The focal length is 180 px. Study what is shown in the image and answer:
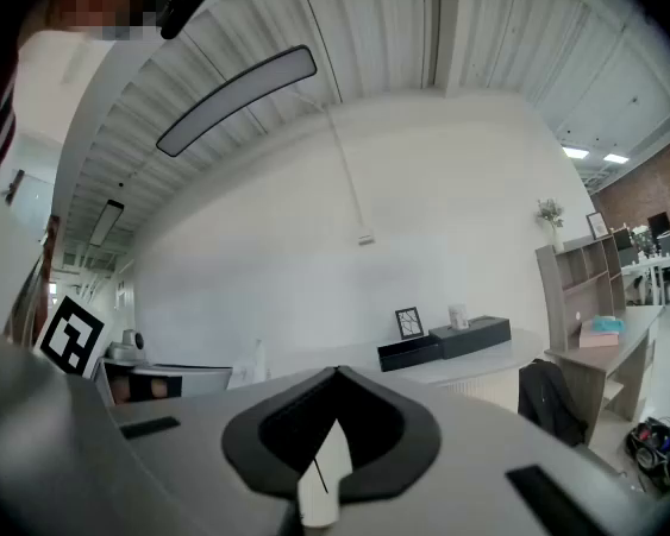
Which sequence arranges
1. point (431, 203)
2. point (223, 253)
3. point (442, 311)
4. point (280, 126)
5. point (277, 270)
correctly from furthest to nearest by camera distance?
point (280, 126), point (223, 253), point (277, 270), point (431, 203), point (442, 311)

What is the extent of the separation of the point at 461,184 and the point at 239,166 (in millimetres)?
1718

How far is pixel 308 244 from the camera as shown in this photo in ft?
3.513

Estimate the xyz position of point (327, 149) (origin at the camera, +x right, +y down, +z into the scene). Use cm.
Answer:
(-5.1, -86.0, 116.9)

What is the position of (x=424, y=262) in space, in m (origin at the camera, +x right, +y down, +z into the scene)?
(0.470, -0.034, 0.890)

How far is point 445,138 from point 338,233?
101.5 cm

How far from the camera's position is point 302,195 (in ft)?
3.755

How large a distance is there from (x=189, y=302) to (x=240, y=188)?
1055mm

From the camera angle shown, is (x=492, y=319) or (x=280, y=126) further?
(x=280, y=126)

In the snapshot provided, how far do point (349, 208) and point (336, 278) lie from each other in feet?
1.397

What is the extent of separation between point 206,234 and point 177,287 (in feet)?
1.903

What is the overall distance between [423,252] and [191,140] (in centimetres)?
182.4

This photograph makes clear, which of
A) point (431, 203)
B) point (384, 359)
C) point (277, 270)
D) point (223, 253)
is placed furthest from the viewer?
point (223, 253)

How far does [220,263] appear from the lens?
1234 mm

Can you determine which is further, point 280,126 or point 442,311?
point 280,126

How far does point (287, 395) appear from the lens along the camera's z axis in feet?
0.214

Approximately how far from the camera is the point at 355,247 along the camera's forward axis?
0.995 meters

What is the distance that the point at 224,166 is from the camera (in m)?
1.451

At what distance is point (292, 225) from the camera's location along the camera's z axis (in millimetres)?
1124

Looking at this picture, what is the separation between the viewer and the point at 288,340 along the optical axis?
1000mm

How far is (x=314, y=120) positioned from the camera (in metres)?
1.268

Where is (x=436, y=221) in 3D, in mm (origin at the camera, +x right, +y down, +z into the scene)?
(559, -260, 907)

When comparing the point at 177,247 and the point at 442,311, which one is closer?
the point at 442,311
